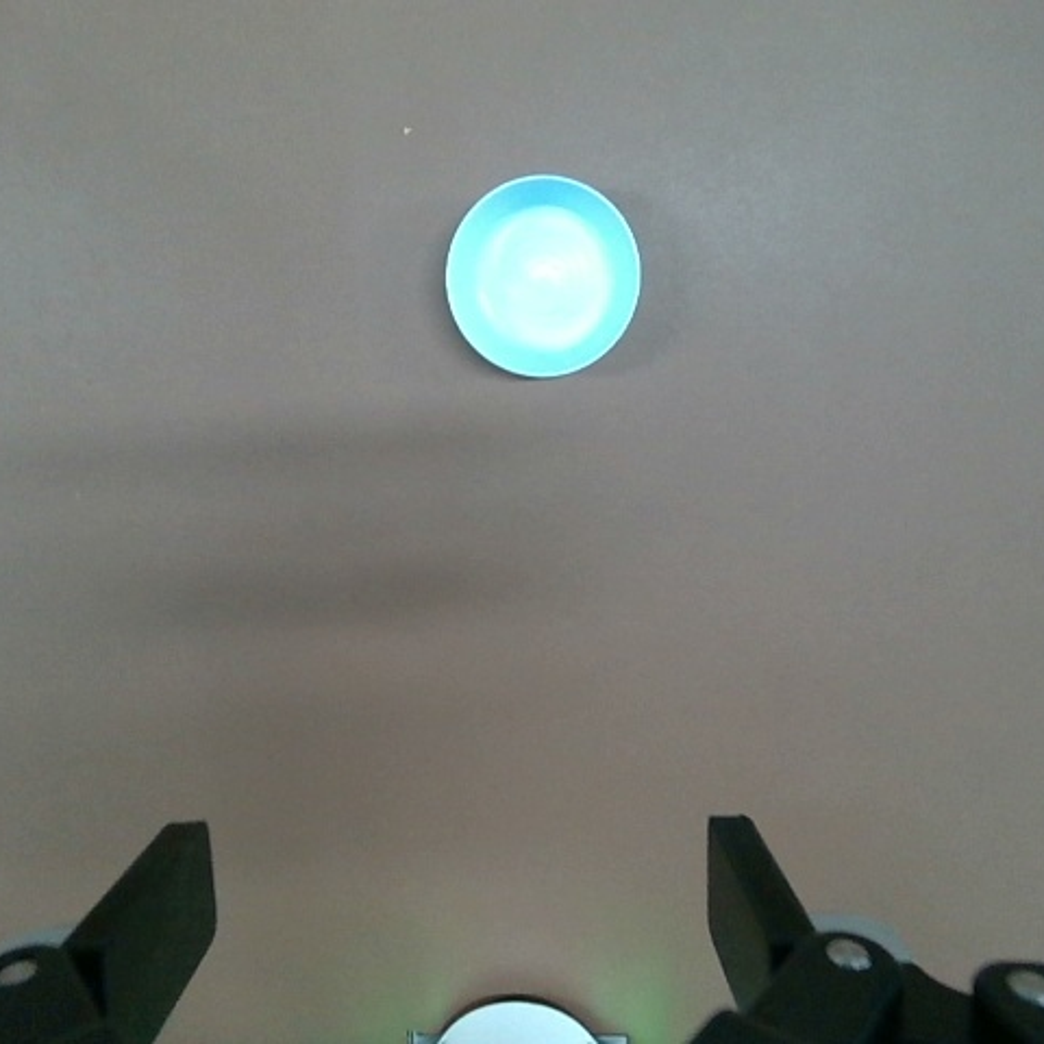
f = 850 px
Operator: Planning a pinch grasp on the sky blue bowl: how wide is it in inches?
Robot: 4.7 inches
Operator: Along the viewing direction, how far away is the sky blue bowl in inches?
Robot: 21.5 inches
